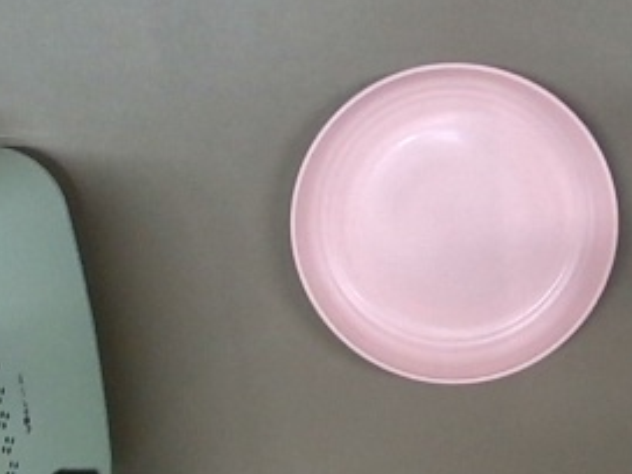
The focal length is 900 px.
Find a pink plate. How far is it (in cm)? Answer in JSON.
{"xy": [456, 219], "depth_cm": 56.5}
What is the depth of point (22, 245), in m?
0.487
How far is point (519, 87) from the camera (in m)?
0.539
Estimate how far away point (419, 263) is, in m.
0.569
